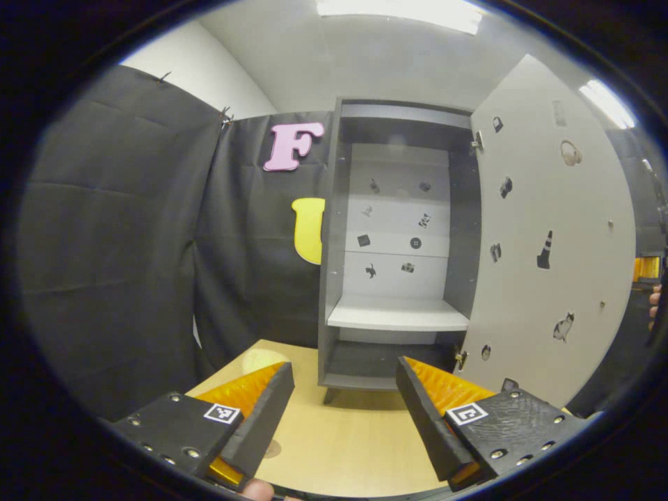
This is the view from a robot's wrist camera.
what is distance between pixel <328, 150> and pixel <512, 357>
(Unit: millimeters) They're about 1119 millimeters apart.
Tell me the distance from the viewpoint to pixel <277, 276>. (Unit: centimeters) I'd say 96.1 centimeters.
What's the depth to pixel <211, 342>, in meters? Estimated at 0.981 meters.
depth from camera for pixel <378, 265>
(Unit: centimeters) That's 75.7 centimeters.
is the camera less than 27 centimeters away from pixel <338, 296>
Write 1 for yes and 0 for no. 0
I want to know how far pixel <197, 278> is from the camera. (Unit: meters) I'd estimate 0.966 meters.
